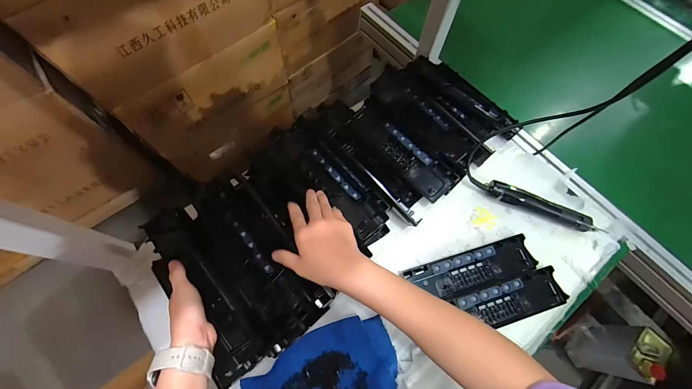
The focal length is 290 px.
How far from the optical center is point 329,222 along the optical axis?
38.6 cm

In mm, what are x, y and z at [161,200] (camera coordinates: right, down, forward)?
(-928, 31, 1466)

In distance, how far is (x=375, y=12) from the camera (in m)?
0.796

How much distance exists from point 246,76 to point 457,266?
920mm

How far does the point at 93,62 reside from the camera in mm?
687

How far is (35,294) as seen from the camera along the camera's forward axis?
1286 millimetres

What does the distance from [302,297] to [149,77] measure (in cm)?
77.6

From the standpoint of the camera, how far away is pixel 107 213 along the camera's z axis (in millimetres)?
1341

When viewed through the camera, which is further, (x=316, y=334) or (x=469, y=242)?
(x=469, y=242)

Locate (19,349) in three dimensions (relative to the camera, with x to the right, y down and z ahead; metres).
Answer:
(-1.315, 0.624, 1.174)

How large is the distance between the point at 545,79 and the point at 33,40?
1.527 m

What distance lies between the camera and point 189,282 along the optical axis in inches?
14.91

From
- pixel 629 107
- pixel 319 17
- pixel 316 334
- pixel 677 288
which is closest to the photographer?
pixel 316 334

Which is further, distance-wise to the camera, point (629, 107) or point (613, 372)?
point (613, 372)

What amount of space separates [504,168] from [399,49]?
41.2 cm

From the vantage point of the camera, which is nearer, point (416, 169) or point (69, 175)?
point (416, 169)

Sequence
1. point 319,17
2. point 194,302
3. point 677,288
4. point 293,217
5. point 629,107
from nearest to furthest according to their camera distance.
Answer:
point 194,302 → point 293,217 → point 677,288 → point 629,107 → point 319,17

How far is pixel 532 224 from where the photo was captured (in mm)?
570

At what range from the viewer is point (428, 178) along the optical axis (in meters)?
0.565

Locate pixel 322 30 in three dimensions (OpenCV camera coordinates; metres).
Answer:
(-0.093, -0.651, 1.161)

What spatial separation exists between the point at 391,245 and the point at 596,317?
99.1 cm

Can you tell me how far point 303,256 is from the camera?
374 millimetres

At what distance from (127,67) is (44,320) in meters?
1.270
